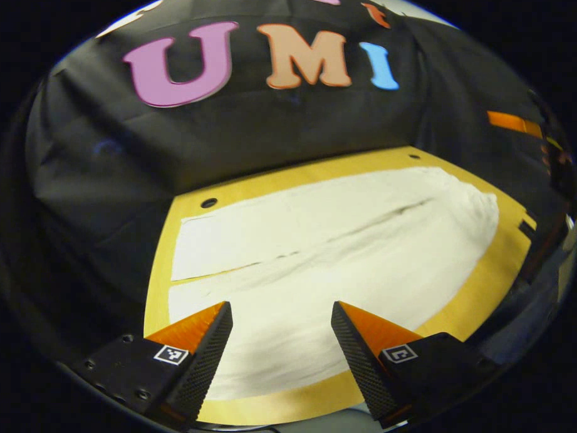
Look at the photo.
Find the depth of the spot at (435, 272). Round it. 9 inches
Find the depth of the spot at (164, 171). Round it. 21 inches
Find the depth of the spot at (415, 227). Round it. 13 inches
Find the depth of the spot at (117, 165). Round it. 17 inches
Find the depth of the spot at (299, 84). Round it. 20 inches
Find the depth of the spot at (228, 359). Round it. 7 inches
